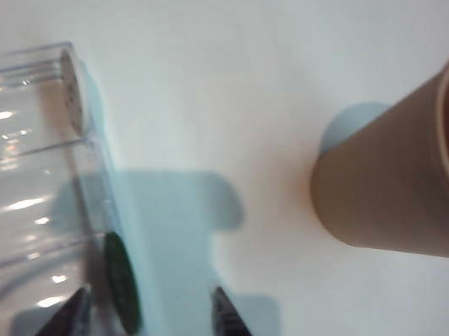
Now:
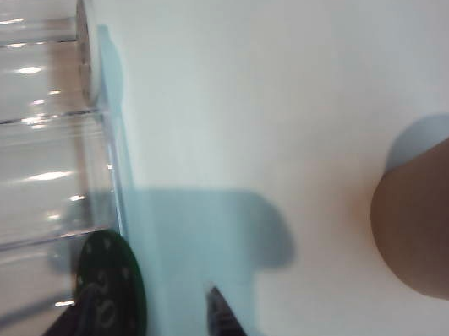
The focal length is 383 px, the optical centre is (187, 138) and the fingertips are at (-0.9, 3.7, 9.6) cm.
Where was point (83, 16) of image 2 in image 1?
[69, 64]
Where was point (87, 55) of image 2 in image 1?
[76, 97]
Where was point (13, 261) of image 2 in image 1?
[29, 268]
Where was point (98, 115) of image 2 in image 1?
[88, 142]
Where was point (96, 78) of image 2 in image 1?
[86, 116]
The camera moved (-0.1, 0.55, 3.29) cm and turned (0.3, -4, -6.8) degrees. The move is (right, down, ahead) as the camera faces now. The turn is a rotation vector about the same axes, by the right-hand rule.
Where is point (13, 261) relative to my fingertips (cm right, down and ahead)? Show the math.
Match in image 1: (29, 268)
Lens distortion: small
With the camera's turn undone = (29, 268) rotated by (-0.3, 4, 6.8) degrees = (45, 249)
Disparity in x = 45 - 13 = 32 px
Pixels from centre = 45 - 187 = -142 px
Depth = (focal length × move right - pixels from centre × move ahead) / disparity = (383 × (-0.1) - (-142) × 3.29) / 32 = (-38.3 - (-467.18)) / 32 = 428.88 / 32 = 13.4 cm
Right of the camera = (x - centre x) × depth / focal length = (13 - 187) × 13.4 / 383 = -6.1 cm
Down from the camera = (y - centre y) × depth / focal length = (261 - 138) × 13.4 / 383 = 4.3 cm
Offset = (right, down, depth) - fingertips = (-6.1, 4.3, 13.4) - (-0.9, 3.7, 9.6) = (-5.2, 0.6, 3.8) cm
Would the fingertips close on that exact spot? no
